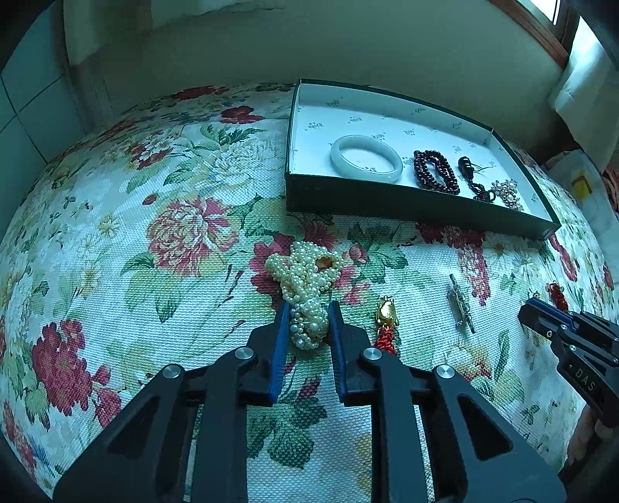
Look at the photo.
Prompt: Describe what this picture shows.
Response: A dark gripper with blue-edged jaws reaches toward a bunch of cream beads on a floral cloth, with other small jewelry items nearby and an open box holding a pale ring-shaped bangle and dark beaded pieces.

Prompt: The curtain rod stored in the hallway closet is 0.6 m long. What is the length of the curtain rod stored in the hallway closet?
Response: 0.6 m

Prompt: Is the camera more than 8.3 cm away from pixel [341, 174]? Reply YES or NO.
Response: YES

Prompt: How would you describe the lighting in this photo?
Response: Dim, with a cool bluish-green tint

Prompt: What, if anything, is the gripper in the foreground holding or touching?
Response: It appears to be gripping or touching a bundle of pearl-like beads between its jaws.

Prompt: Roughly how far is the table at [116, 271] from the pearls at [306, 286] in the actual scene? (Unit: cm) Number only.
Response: 13.8

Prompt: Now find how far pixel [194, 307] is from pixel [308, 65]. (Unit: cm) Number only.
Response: 49.5

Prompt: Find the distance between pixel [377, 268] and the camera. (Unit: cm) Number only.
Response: 15.3

